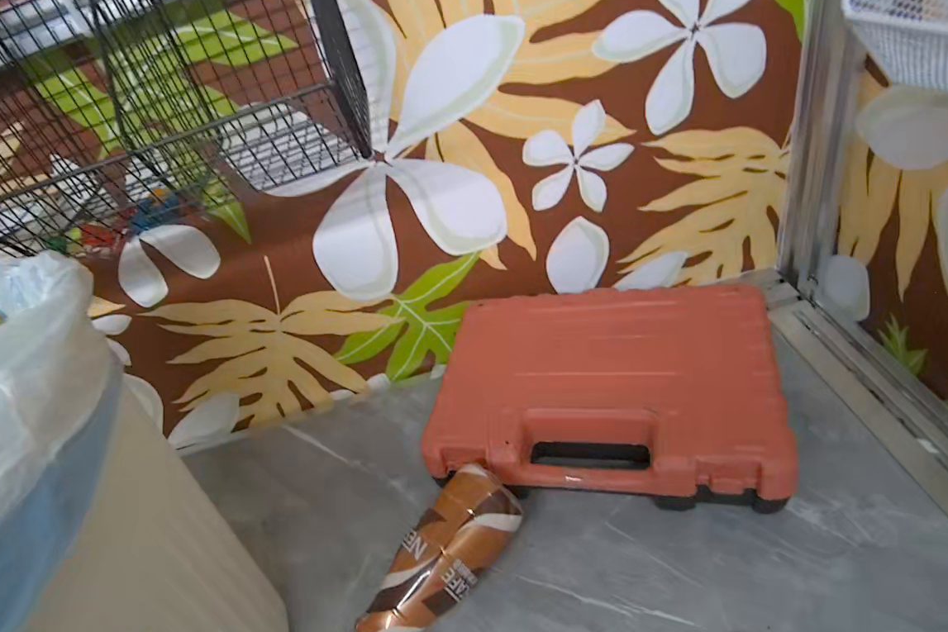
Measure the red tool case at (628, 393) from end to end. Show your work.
Real size ≈ 25.5 cm
Edges: (442, 386), (784, 399)
Apparent size = sqrt((784 - 442)^2 + (399 - 386)^2) = 342 px
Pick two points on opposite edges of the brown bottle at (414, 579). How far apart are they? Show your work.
Real size ≈ 4.9 cm
Edges: (392, 562), (451, 607)
Apparent size = sqrt((451 - 392)^2 + (607 - 562)^2) = 74 px
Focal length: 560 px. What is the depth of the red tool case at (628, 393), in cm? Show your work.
Depth = focal length * real size / apparent size = 560 * 25.5 / 342 = 41.8 cm
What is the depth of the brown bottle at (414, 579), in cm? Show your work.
Depth = focal length * real size / apparent size = 560 * 4.9 / 74 = 37.1 cm
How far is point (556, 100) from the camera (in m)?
0.468
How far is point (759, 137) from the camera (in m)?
0.507
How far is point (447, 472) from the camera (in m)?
0.458
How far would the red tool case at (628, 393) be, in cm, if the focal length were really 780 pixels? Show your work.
Depth = focal length * real size / apparent size = 780 * 25.5 / 342 = 58.2 cm
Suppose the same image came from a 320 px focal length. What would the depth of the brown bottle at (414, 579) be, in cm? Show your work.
Depth = focal length * real size / apparent size = 320 * 4.9 / 74 = 21.2 cm
